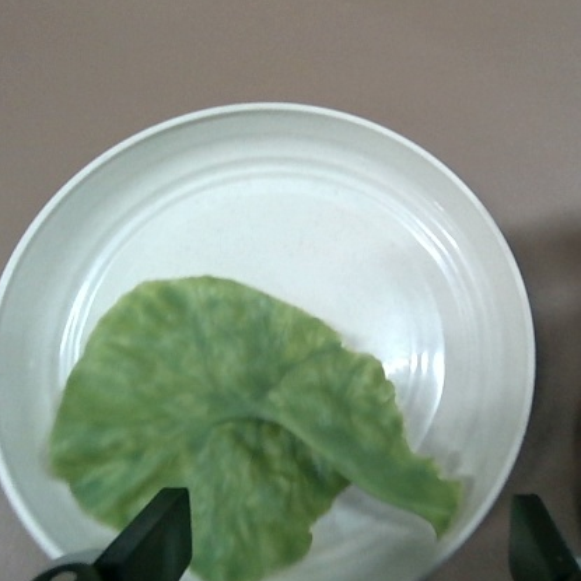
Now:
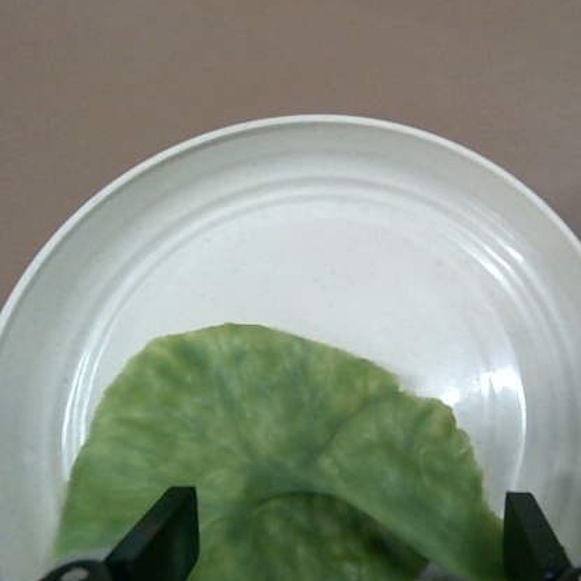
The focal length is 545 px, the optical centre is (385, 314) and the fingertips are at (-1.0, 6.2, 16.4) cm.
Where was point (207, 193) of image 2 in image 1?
[200, 161]
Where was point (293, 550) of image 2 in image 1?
[240, 463]
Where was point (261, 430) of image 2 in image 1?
[224, 365]
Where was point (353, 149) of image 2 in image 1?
[330, 137]
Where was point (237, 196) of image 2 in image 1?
[226, 166]
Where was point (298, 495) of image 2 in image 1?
[249, 420]
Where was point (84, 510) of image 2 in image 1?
[75, 414]
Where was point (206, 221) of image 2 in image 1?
[197, 185]
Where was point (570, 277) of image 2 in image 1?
[495, 271]
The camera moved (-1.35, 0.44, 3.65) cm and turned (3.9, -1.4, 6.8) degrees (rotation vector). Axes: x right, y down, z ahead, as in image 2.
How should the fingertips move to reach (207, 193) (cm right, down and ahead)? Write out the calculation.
Same point in image 1: (200, 161)
Lens distortion: small
Without the rotation = (200, 161) rotated by (-3.9, 1.4, -6.8) degrees = (203, 223)
Parallax in y = 223 - 193 = 30 px
Pixels from centre = 223 - 314 = -91 px
Depth = (focal length · move down - pixels from centre · move ahead) / parallax = (545 · 0.44 - (-91) · 3.65) / 30 = (239.8 - (-332.15)) / 30 = 571.95 / 30 = 19.1 cm
Right of the camera = (x - centre x) · depth / focal length = (207 - 385) · 19.1 / 545 = -6.2 cm
Down from the camera = (y - centre y) · depth / focal length = (193 - 314) · 19.1 / 545 = -4.2 cm
From the fingertips = (right, down, depth) - fingertips = (-6.2, -4.2, 19.1) - (-1.0, 6.2, 16.4) = (-5.2, -10.4, 2.7) cm
Between the fingers? no
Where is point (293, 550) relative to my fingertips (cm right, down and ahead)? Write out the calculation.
Same point in image 1: (240, 463)
Lens distortion: small
Without the rotation = (240, 463) rotated by (-3.9, 1.4, -6.8) degrees = (272, 518)
Parallax in y = 518 - 550 = -32 px
Pixels from centre = 518 - 314 = 204 px
Depth = (focal length · move down - pixels from centre · move ahead) / parallax = (545 · 0.44 - 204 · 3.65) / (-32) = (239.8 - 744.6) / (-32) = -504.8 / (-32) = 15.8 cm
Right of the camera = (x - centre x) · depth / focal length = (293 - 385) · 15.8 / 545 = -2.7 cm
Down from the camera = (y - centre y) · depth / focal length = (550 - 314) · 15.8 / 545 = 6.8 cm
From the fingertips = (right, down, depth) - fingertips = (-2.7, 6.8, 15.8) - (-1.0, 6.2, 16.4) = (-1.7, 0.6, -0.6) cm
Between the fingers? yes
